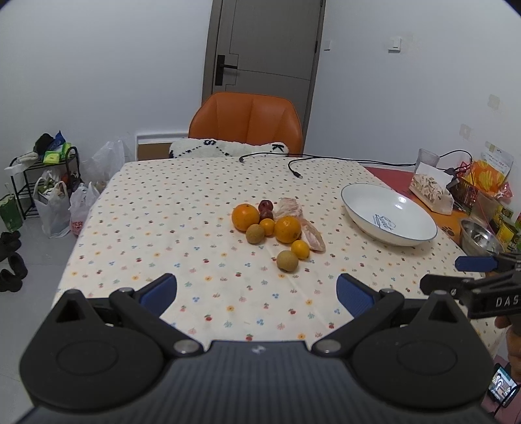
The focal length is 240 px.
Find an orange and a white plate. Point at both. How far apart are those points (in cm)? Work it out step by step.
Orange: at (245, 215), depth ≈ 35.2 cm
White plate: at (391, 218), depth ≈ 44.7 cm
Offset across the image ≈ 29.4 cm
Depth offset = 44.7 - 35.2 = 9.5 cm
Straight-line distance = √(offset across the image² + depth offset²) = √(29.4² + 9.5²) = 30.9 cm
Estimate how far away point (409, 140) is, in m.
1.00
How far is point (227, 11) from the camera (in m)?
1.26
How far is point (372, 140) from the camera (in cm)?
126.4
